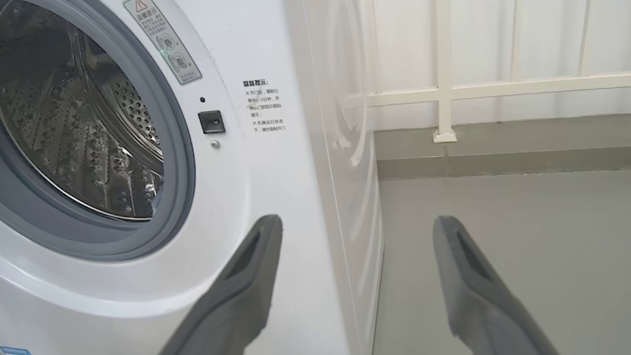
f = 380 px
**Question:** I'm checking: point (436, 158) further than 26 inches from the camera?
a: Yes b: No
**Answer:** a

**Question:** How far into the scene is point (548, 316), counting from the camera?
a: 14.8 inches b: 24.6 inches
**Answer:** b

**Question:** What's the camera's distance to point (615, 61)?
a: 37.9 inches b: 8.2 inches c: 17.6 inches
**Answer:** a

**Question:** Camera-wise, point (238, 19) or point (625, 113), which is closer?
a: point (238, 19) b: point (625, 113)
**Answer:** a

